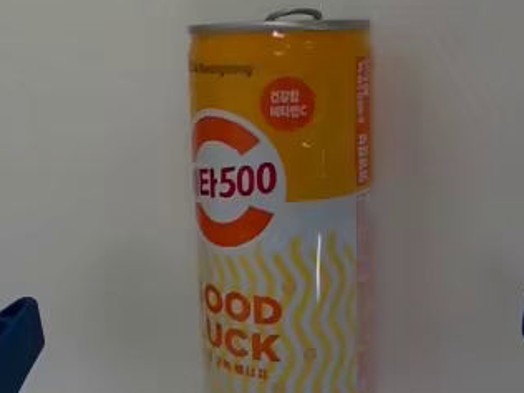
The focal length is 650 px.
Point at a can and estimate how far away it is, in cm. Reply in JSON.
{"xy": [281, 135], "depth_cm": 16.4}
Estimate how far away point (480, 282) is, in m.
0.202
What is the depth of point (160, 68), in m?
0.231
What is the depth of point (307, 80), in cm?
16.2
